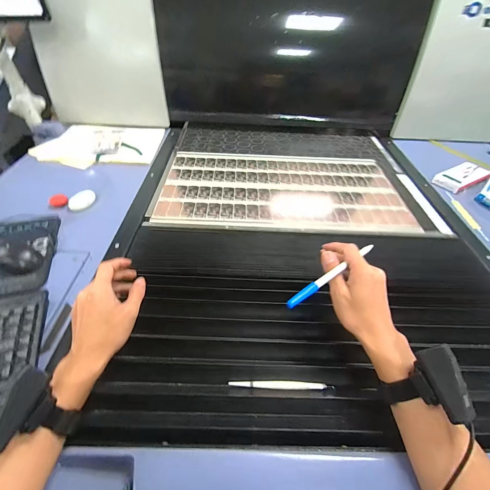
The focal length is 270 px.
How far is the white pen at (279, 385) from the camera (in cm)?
39.5
